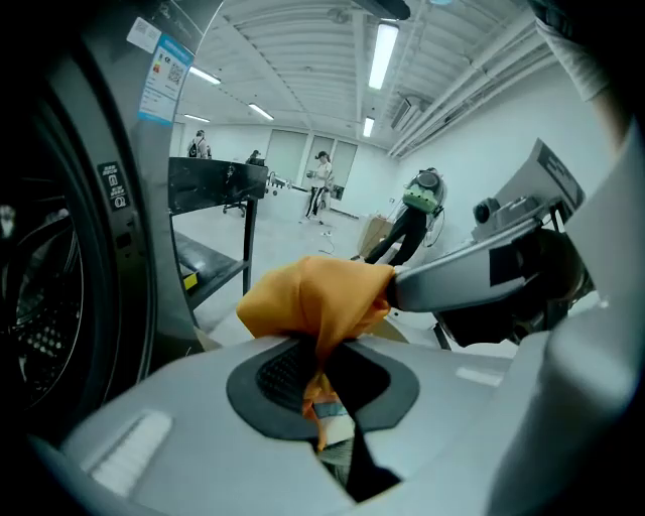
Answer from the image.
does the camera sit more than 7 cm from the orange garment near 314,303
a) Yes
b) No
a
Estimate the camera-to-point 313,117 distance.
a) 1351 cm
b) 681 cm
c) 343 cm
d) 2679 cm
c
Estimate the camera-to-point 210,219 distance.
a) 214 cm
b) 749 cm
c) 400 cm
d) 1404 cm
a
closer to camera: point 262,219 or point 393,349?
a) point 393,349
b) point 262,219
a
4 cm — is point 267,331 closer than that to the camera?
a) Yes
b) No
b
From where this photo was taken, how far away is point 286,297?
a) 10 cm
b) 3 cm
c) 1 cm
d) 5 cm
a
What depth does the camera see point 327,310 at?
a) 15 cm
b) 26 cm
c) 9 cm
c
